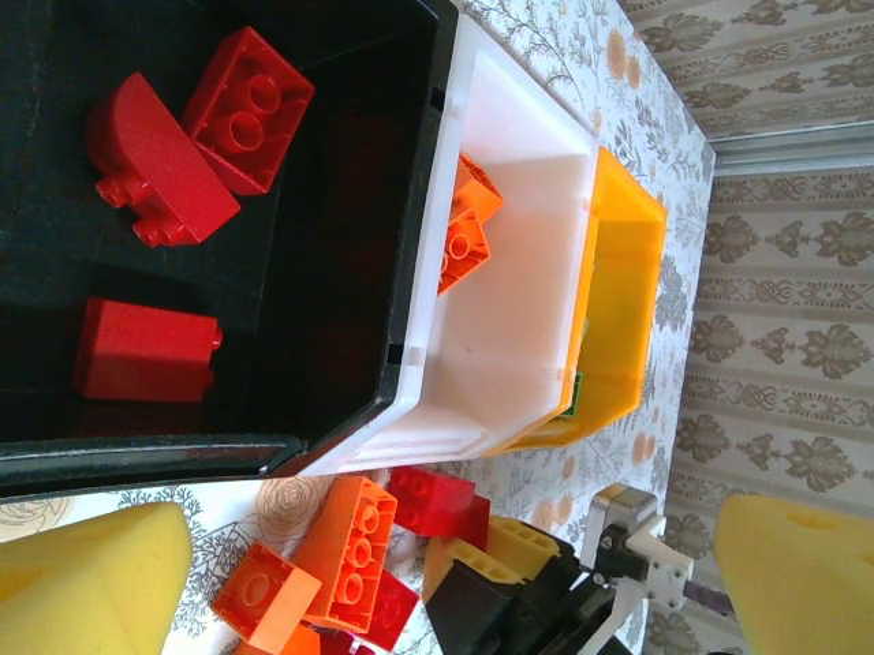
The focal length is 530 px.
Prompt: If the end effector should aim straight at the black container at (342, 273), what in-plane move is needed? Roughly is fine.
Response: left by 4 cm, up by 1 cm

Prompt: Would moving the gripper 8 cm in its pointing direction leave it still before the black container at (342, 273)? Yes or no?
Response: yes

Prompt: State whether the white container at (519, 313) appears left or right of the gripper.
Response: right

Prompt: From the fingertips, how far forward (along the gripper axis) is the white container at (519, 313)? Roughly is fine.
Response: 19 cm

